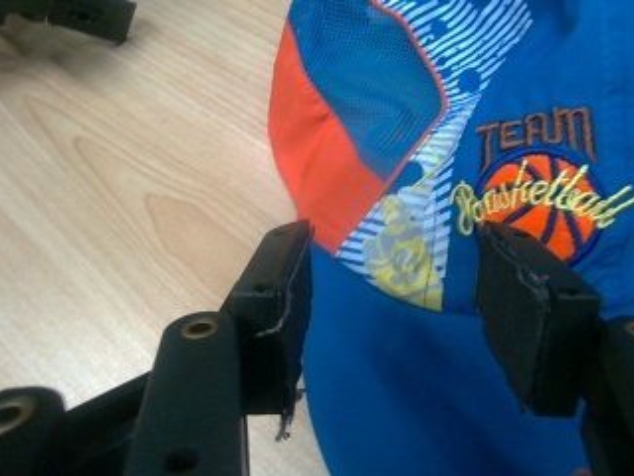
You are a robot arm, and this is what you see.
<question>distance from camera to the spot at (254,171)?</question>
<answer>That's 20.4 centimeters.</answer>
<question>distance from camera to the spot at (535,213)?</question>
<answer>That's 11.1 centimeters.</answer>
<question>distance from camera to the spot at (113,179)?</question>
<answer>That's 21.4 centimeters.</answer>
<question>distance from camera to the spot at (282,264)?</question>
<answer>That's 8.5 centimeters.</answer>
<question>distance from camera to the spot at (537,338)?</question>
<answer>That's 7.0 centimeters.</answer>
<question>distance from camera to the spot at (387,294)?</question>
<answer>That's 13.6 centimeters.</answer>
